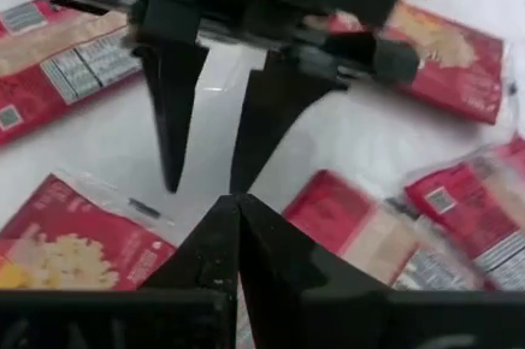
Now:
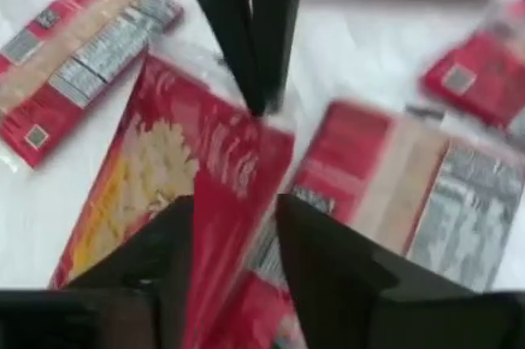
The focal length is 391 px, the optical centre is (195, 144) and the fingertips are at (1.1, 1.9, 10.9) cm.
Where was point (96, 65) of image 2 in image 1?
[97, 66]
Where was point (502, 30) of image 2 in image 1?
[485, 168]
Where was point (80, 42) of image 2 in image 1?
[87, 37]
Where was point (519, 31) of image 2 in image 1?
[499, 174]
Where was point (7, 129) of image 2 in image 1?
out of view
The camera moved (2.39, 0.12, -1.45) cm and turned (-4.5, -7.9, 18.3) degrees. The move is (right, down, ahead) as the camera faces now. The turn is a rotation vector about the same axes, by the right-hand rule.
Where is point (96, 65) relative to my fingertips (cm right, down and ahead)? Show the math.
Match in image 1: (97, 66)
Lens distortion: small
Corrected for the turn = (97, 66) rotated by (4.5, 7.9, -18.3) degrees = (127, 63)
Shift in x = 127 - 96 = 31 px
Pixels from centre = 127 - 195 = -68 px
Depth = (focal length * move right - pixels from centre * move ahead) / shift = (391 * 2.39 - (-68) * (-1.45)) / 31 = (934.49 - 98.6) / 31 = 835.89 / 31 = 27.0 cm
Right of the camera = (x - centre x) * depth / focal length = (96 - 195) * 27.0 / 391 = -6.8 cm
Down from the camera = (y - centre y) * depth / focal length = (65 - 144) * 27.0 / 391 = -5.5 cm
From the fingertips = (right, down, depth) - fingertips = (-6.8, -5.5, 27.0) - (1.1, 1.9, 10.9) = (-7.9, -7.4, 16.1) cm
If I closed now, would that point be between the fingertips? no
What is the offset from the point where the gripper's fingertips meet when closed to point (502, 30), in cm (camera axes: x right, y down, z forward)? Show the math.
Match in image 1: (485, 168)
Lens distortion: small
Corrected for the turn = (485, 168) rotated by (4.5, 7.9, -18.3) degrees = (567, 25)
Shift in x = 567 - 502 = 65 px
Pixels from centre = 567 - 195 = 372 px
Depth = (focal length * move right - pixels from centre * move ahead) / shift = (391 * 2.39 - 372 * (-1.45)) / 65 = (934.49 - (-539.4)) / 65 = 1473.89 / 65 = 22.7 cm
Right of the camera: about 18.1 cm
Down from the camera: about -6.7 cm
From the fingertips = (right, down, depth) - fingertips = (18.1, -6.7, 22.7) - (1.1, 1.9, 10.9) = (17.0, -8.6, 11.8) cm
If I closed now, would that point be between the fingertips? no
